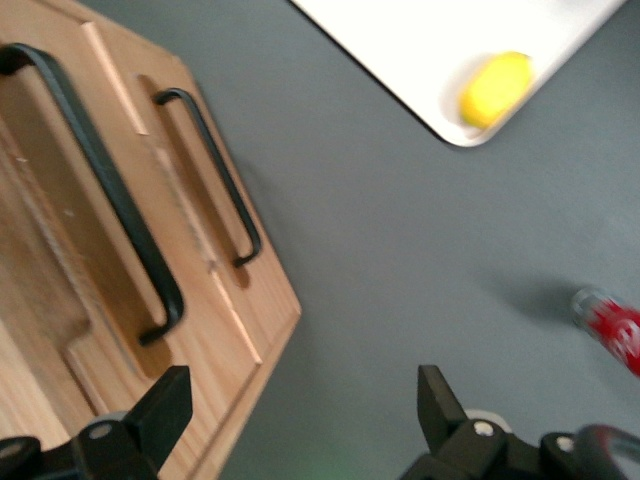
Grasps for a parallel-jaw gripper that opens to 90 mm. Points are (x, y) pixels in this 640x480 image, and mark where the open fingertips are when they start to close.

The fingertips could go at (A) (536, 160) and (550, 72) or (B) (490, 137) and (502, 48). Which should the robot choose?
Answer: B

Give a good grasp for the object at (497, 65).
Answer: [[466, 70], [515, 113]]

